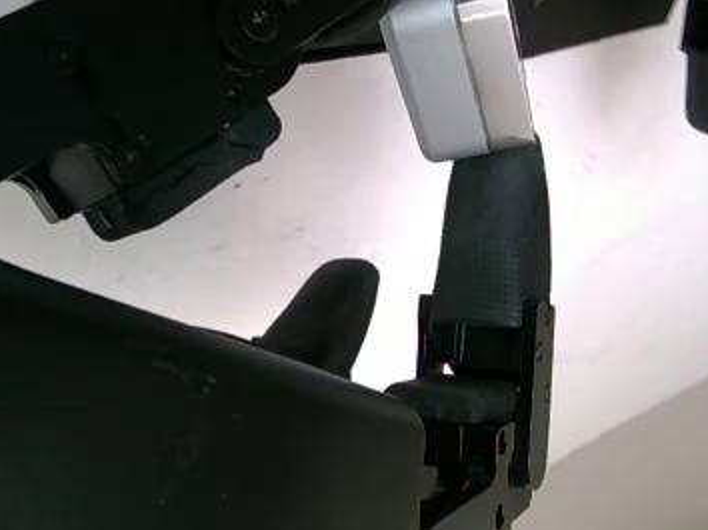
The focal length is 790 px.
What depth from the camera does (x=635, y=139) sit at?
0.41 metres

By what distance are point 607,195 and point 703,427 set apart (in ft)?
1.46

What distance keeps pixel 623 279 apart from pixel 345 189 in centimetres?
28.8

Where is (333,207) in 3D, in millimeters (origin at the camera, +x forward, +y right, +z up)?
(329, -9, 25)

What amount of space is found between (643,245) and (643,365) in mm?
213

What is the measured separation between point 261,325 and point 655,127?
0.23 meters

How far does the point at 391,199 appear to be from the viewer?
34.5cm

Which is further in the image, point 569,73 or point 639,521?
point 639,521

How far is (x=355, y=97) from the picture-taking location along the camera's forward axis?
11.36 inches

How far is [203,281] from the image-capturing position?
0.32 m

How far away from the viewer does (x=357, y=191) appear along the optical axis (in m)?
0.33

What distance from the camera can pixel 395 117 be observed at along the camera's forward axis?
0.31 metres

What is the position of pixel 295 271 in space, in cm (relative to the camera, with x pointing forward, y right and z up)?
(34.7, -2.6, -0.2)

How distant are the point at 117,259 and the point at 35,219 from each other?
38 mm

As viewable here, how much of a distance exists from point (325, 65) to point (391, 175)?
0.249 ft

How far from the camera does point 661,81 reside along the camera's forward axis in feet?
1.28

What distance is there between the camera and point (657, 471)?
2.459 ft

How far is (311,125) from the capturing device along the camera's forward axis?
0.29m

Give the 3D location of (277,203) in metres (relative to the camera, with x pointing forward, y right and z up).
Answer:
(0.310, -0.030, 0.025)
